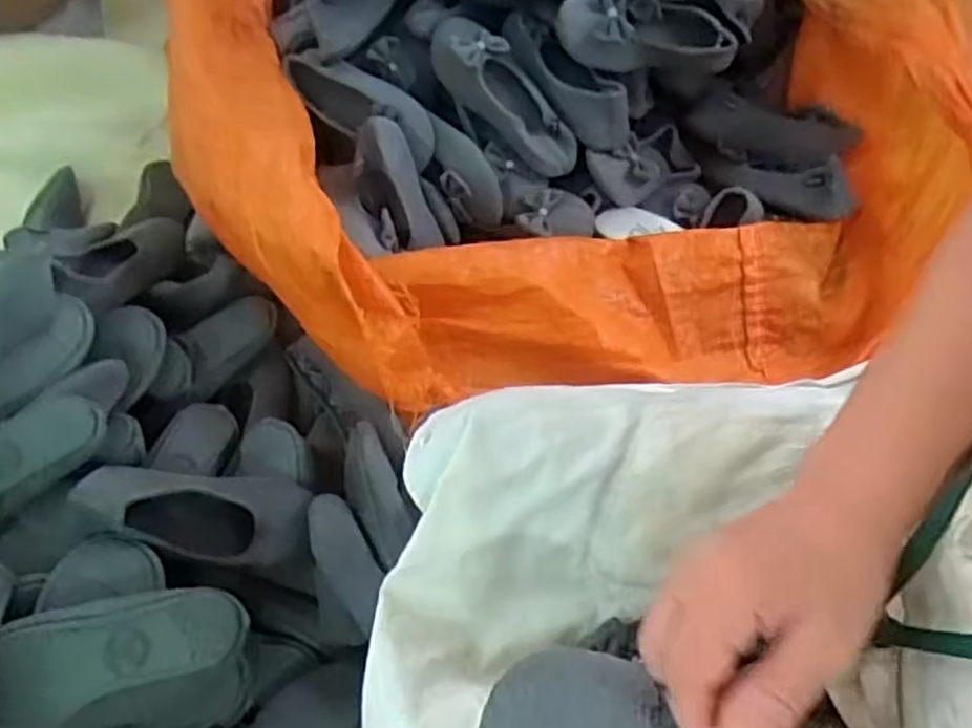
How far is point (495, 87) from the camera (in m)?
0.975
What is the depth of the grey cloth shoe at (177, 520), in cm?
74.3
